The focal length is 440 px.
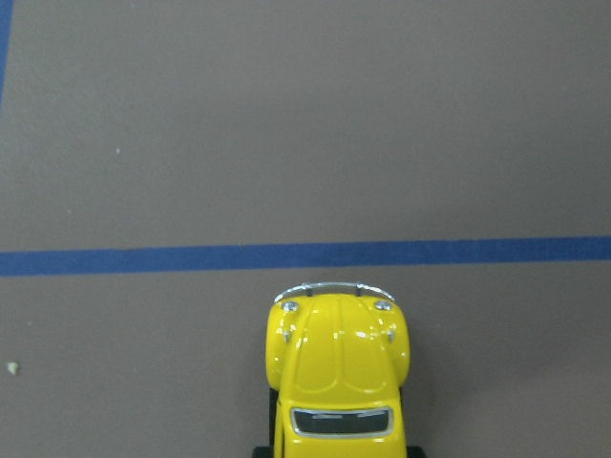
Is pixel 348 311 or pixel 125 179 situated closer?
pixel 348 311

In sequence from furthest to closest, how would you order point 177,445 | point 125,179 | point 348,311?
point 125,179 → point 177,445 → point 348,311

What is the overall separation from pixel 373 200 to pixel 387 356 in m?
0.075

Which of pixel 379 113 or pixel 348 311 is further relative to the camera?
pixel 379 113

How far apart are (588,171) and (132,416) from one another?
0.714ft

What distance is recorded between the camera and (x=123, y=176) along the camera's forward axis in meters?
0.190

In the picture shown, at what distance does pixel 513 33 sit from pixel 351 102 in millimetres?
86

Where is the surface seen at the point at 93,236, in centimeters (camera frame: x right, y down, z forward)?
(-8.9, 0.2, 18.5)

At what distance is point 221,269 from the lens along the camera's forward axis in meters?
0.183

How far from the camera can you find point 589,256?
188 mm

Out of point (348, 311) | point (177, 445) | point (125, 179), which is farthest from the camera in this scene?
point (125, 179)

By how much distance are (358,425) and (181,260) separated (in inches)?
3.81

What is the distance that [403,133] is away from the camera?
0.648 ft

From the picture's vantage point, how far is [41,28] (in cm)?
20.4

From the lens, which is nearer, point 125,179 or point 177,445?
point 177,445

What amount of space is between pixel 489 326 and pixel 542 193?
0.209 ft

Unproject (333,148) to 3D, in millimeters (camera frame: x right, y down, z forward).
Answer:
(12, -36, 195)

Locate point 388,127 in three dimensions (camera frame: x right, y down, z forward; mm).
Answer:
(37, -46, 198)

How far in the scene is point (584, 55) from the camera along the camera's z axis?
0.683 feet

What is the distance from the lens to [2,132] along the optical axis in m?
0.193

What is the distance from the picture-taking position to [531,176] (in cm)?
19.5

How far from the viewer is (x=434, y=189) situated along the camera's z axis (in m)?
0.192

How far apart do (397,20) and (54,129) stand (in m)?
0.164
